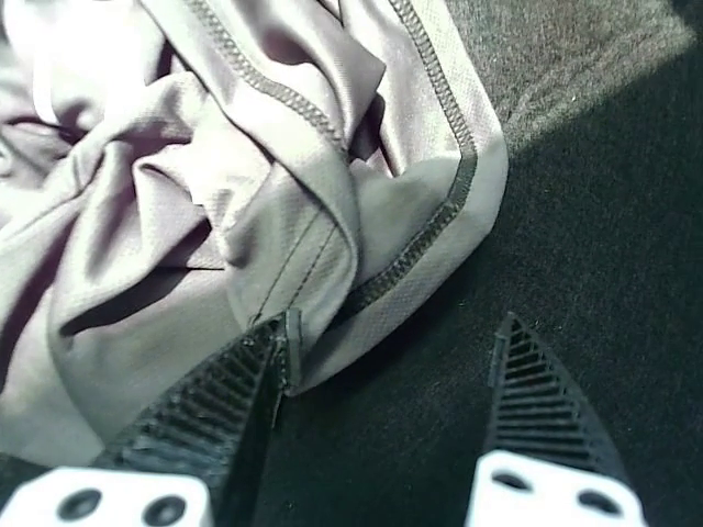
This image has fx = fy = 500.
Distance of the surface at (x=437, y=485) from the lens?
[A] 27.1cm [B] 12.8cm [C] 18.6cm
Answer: C
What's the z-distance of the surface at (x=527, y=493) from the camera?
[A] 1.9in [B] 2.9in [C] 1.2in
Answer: B
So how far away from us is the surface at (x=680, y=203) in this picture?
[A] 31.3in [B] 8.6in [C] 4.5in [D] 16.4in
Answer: B
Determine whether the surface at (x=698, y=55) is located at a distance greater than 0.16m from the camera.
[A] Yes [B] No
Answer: A
